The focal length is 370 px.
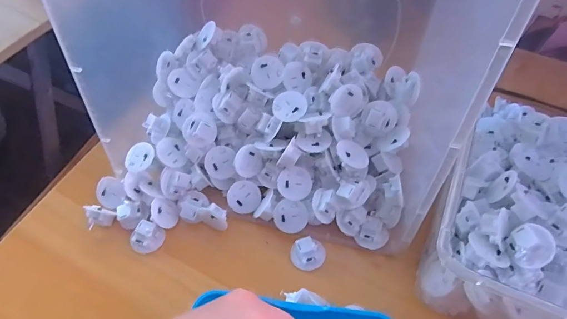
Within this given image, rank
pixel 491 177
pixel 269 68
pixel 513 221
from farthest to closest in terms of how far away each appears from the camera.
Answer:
pixel 269 68, pixel 491 177, pixel 513 221

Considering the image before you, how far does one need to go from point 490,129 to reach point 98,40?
407 millimetres

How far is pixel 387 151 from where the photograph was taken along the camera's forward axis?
35.1cm

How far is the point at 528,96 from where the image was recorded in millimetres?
473

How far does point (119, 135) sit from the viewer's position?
410 mm

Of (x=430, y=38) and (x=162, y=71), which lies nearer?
(x=430, y=38)

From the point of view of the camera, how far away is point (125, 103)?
1.330 feet

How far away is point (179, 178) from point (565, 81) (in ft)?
1.68

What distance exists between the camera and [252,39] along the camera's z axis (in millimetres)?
392

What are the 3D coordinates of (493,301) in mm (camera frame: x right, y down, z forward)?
(153, 104, 271)

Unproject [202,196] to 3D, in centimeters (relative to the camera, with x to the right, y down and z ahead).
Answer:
(-8.3, 3.8, 37.9)

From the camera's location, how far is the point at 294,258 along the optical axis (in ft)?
1.16

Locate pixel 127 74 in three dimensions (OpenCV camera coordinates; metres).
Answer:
(-0.167, -0.090, 0.396)

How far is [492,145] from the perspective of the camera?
1.275ft

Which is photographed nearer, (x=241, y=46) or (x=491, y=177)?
(x=491, y=177)

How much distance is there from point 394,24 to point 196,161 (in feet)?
0.79

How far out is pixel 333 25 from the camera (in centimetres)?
37.8

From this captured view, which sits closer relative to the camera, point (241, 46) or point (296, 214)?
point (296, 214)

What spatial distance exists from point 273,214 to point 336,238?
66mm

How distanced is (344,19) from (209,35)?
0.14 metres

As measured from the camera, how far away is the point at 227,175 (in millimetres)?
376

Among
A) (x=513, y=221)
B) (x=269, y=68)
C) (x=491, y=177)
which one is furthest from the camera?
(x=269, y=68)

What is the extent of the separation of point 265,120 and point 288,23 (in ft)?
0.36
